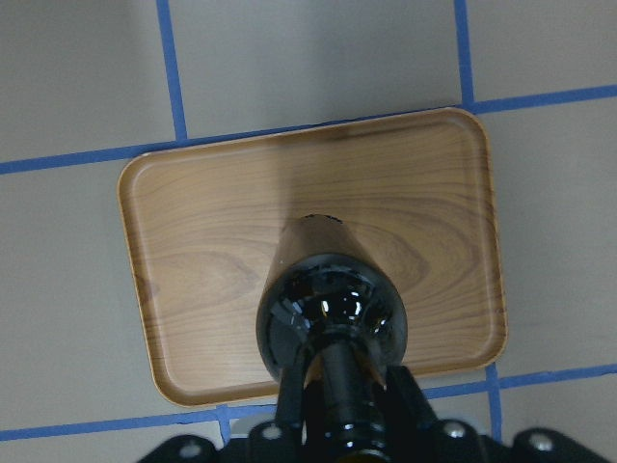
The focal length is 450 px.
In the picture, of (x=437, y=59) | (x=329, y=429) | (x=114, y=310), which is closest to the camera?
(x=329, y=429)

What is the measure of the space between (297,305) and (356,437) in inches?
3.16

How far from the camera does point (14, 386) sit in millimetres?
407

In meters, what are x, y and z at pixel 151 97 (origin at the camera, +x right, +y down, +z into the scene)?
(-0.136, -0.113, 0.378)

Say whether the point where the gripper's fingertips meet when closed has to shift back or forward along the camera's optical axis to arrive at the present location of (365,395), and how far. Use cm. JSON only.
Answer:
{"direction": "back", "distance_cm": 2.6}

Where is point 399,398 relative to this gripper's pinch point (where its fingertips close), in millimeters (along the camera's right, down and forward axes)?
(15, -7, -23)

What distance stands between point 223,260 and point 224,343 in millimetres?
75

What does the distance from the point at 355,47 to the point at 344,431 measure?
327mm

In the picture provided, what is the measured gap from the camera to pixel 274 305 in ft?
0.648

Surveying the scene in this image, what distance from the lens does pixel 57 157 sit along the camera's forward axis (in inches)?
15.11

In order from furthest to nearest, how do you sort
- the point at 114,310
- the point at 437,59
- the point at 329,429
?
the point at 114,310 → the point at 437,59 → the point at 329,429

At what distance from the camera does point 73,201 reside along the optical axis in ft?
1.271

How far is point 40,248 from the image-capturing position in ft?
1.288

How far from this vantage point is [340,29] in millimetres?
370

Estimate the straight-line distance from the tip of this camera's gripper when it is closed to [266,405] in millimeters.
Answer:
272

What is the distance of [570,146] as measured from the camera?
379 mm

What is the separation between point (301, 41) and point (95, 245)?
0.249 m

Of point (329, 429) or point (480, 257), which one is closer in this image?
point (329, 429)

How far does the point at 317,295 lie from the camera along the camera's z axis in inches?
7.52

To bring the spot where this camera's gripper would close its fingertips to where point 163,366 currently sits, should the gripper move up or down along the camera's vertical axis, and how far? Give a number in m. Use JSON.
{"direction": "down", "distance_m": 0.063}

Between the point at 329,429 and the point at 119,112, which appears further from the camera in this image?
the point at 119,112

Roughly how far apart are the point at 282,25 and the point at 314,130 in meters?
0.091

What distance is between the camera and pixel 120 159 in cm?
38.3

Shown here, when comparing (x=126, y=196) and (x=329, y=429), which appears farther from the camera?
(x=126, y=196)

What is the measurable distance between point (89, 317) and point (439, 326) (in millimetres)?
311

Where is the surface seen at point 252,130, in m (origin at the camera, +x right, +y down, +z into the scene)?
(-0.052, -0.085, 0.380)

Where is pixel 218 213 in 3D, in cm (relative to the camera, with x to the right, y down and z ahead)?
(-8.2, -1.5, 38.6)
